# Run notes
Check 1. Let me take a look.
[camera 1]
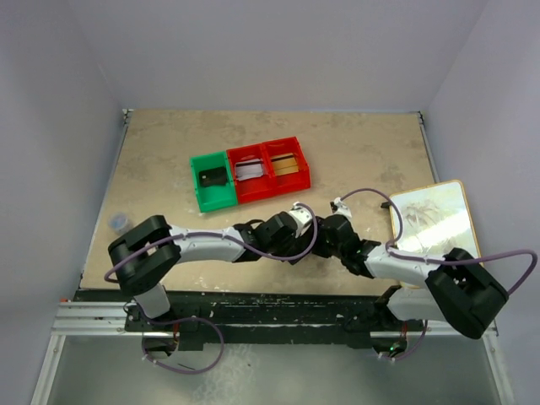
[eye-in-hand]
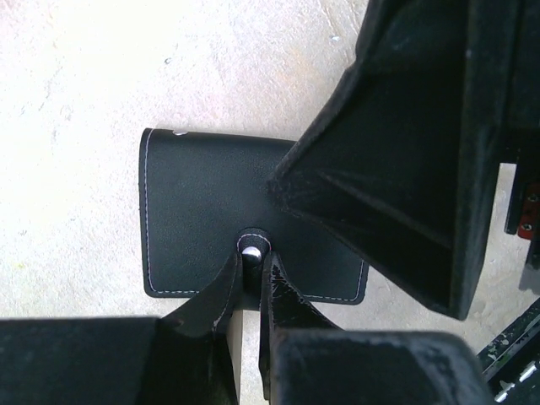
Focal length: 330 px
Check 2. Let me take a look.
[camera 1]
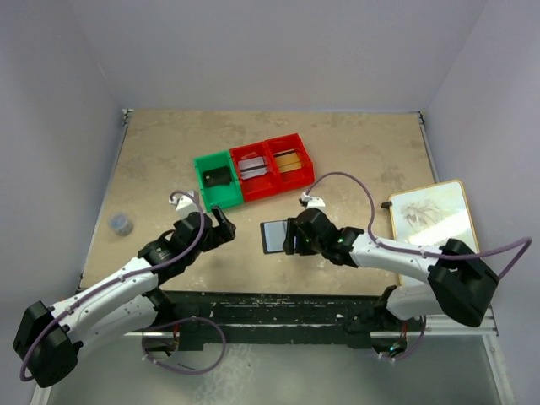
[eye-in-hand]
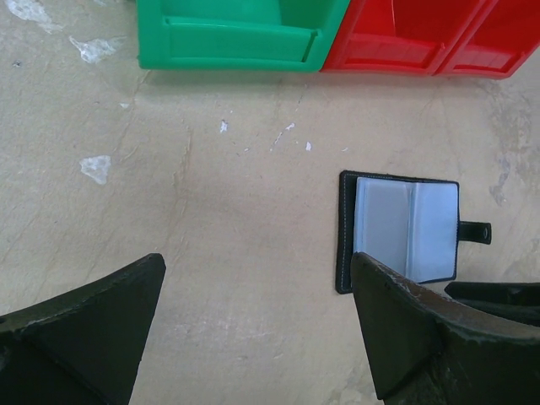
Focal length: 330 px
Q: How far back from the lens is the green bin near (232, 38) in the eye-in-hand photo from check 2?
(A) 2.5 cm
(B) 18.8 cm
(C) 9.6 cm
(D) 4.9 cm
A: (B)
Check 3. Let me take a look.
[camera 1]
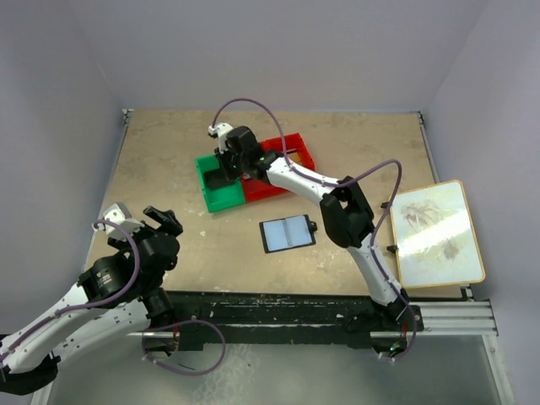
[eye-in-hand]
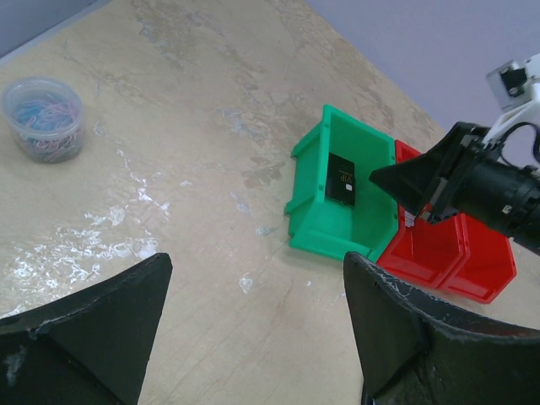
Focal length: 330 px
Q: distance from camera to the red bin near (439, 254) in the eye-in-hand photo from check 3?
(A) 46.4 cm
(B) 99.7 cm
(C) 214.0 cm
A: (A)
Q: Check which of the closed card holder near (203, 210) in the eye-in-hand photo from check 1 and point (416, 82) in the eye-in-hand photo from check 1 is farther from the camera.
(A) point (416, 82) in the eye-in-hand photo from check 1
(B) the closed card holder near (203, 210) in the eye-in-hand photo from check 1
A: (B)
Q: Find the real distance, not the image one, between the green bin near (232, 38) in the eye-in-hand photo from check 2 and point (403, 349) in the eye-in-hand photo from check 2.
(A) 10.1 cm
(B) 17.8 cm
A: (B)
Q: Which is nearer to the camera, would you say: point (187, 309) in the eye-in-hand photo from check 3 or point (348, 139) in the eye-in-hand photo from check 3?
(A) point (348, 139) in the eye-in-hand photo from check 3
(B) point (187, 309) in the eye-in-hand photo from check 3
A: (B)
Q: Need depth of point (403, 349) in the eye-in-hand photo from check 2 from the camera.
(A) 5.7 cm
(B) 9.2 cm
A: (B)
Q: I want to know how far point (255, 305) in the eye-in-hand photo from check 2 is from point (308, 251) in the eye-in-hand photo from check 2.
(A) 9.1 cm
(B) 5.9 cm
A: (B)
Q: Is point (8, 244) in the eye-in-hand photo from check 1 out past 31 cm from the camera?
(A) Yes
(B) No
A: (B)
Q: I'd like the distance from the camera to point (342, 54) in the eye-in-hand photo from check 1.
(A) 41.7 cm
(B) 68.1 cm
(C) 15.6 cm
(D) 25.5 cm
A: (C)
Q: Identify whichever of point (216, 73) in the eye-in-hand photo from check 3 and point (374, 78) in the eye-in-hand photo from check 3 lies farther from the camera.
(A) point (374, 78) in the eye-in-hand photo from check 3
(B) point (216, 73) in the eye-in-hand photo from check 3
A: (A)
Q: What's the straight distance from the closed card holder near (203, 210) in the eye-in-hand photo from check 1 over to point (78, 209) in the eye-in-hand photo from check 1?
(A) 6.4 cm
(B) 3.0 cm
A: (A)
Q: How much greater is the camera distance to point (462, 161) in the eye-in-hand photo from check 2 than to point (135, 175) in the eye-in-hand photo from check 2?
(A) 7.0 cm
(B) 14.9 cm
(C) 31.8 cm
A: (B)
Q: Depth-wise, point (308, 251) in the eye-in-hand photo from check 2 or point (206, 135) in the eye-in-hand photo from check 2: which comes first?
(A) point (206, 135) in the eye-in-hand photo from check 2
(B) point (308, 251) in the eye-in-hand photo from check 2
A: (A)
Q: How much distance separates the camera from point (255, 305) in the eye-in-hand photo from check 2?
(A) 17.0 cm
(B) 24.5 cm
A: (B)
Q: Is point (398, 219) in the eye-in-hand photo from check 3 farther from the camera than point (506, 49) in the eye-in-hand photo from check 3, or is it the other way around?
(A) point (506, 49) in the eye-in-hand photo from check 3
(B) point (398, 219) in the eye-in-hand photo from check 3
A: (A)
